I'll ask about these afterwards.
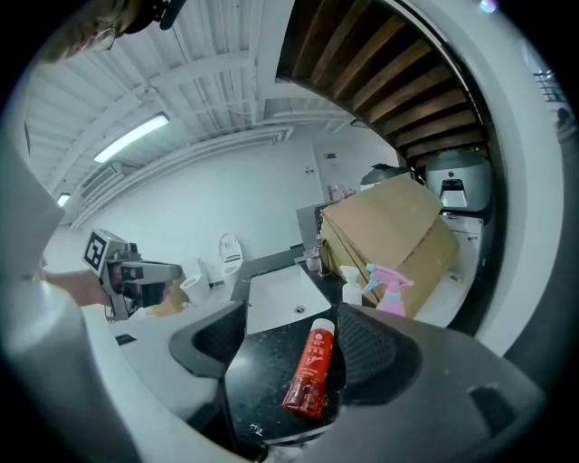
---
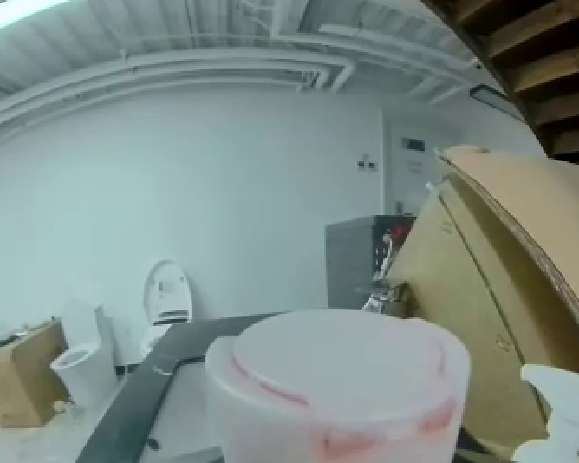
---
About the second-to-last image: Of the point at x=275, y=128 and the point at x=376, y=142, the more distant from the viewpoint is the point at x=376, y=142.
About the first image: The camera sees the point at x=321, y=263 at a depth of 0.60 m.
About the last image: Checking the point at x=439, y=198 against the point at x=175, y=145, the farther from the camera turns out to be the point at x=175, y=145.
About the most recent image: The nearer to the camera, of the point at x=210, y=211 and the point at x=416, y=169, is the point at x=210, y=211.
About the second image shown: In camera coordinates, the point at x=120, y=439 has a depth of 0.26 m.
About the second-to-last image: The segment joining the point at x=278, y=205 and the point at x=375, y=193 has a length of 2.29 m.
